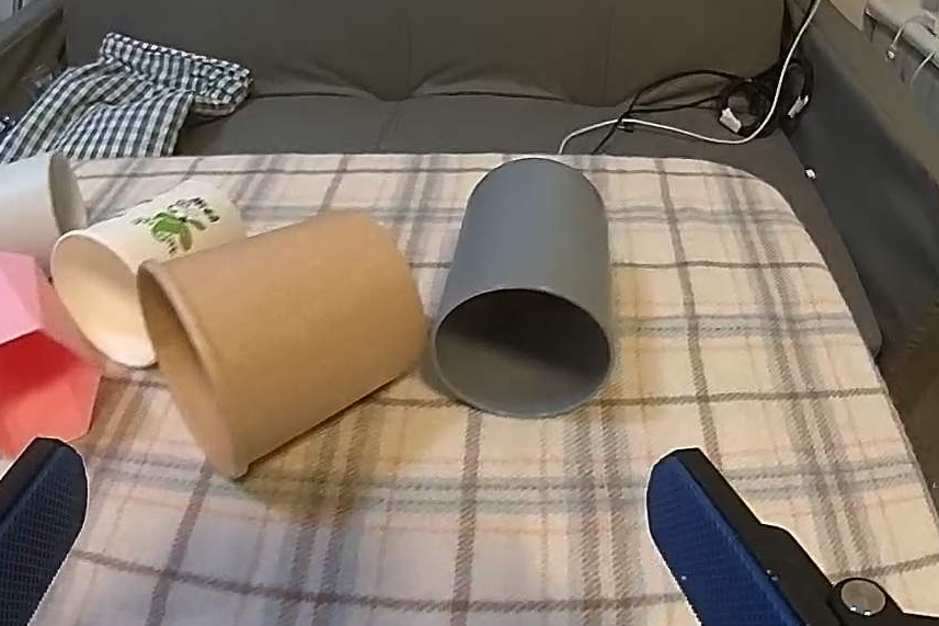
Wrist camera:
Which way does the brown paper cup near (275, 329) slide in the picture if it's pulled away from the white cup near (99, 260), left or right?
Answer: right
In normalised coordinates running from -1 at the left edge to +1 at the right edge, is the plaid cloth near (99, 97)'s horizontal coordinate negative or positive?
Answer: negative
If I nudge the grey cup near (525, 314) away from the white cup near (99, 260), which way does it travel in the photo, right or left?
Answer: right
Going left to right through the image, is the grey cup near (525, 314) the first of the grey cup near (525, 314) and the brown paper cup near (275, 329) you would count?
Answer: no
